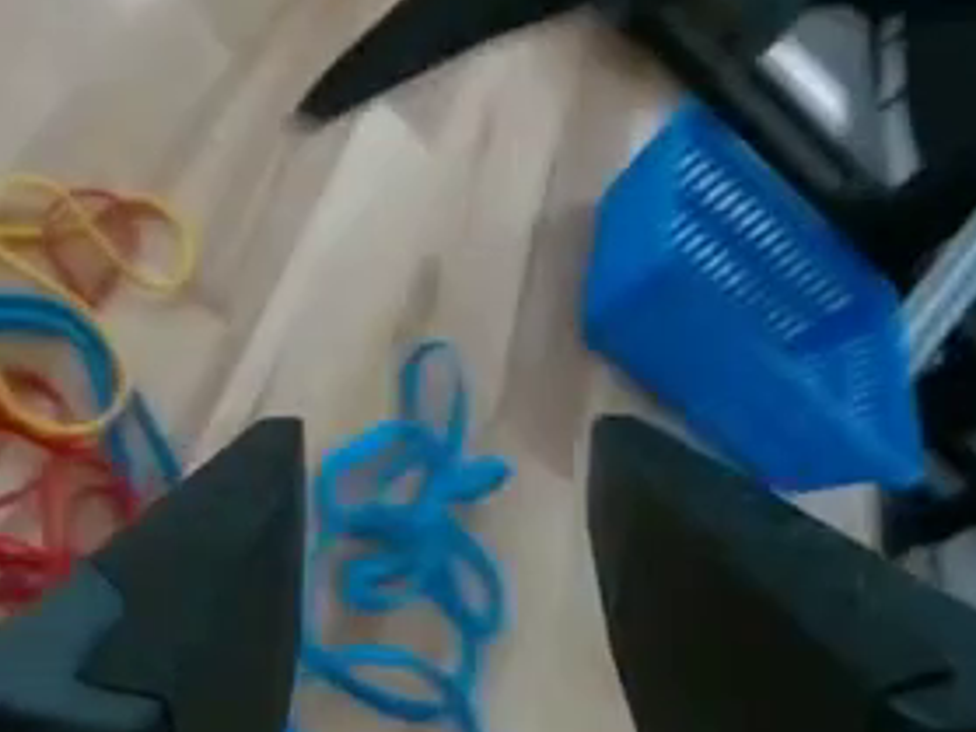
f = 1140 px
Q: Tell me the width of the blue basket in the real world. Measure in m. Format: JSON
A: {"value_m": 0.169}
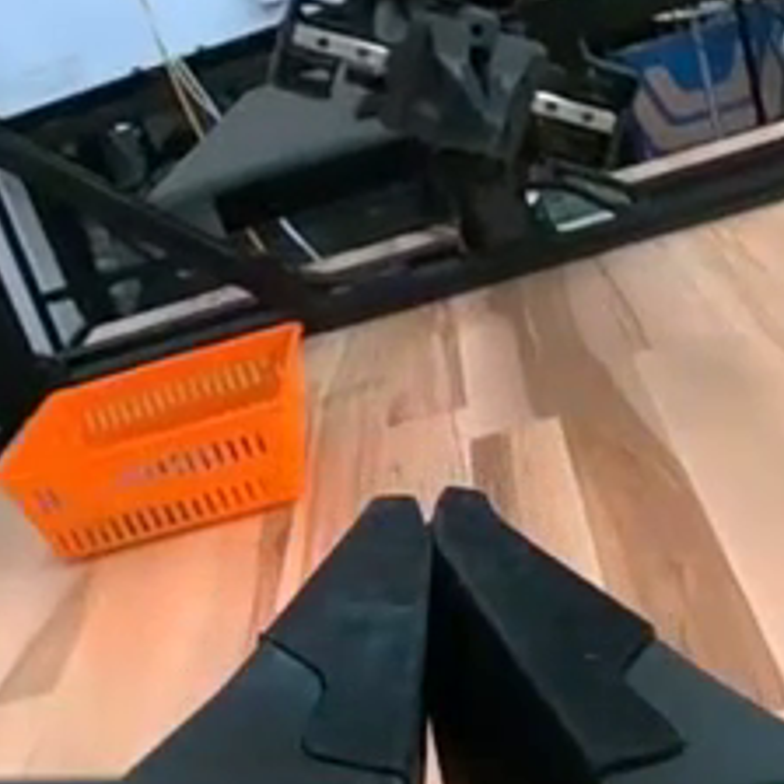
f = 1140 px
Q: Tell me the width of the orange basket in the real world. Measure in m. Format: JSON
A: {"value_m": 0.150}
